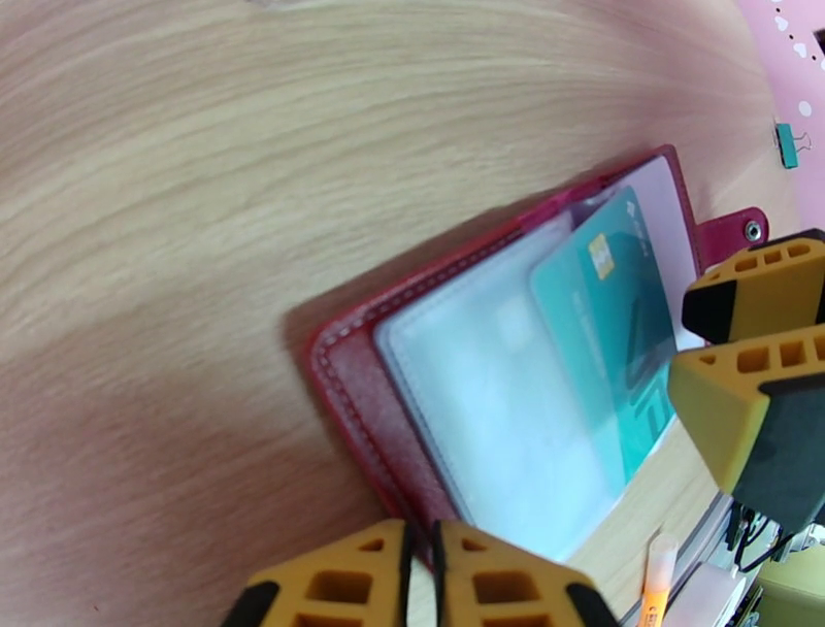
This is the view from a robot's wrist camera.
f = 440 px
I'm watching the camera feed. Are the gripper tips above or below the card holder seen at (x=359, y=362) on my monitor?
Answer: Below.
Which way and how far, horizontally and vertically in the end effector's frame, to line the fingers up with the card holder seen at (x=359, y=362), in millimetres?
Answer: left: 13 and up: 39
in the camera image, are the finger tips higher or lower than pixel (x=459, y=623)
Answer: Higher.
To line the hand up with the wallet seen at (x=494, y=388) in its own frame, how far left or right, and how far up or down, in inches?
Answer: right: 0.6 and up: 1.1
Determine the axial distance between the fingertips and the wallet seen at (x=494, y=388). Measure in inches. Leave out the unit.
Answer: 0.7
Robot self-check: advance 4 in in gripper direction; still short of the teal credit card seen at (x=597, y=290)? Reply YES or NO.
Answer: NO.
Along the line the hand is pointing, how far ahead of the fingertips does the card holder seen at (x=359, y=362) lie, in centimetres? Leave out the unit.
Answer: 1.3
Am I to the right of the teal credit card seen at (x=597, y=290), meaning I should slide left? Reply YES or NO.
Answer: NO.
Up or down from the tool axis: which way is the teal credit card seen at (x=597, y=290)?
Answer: up
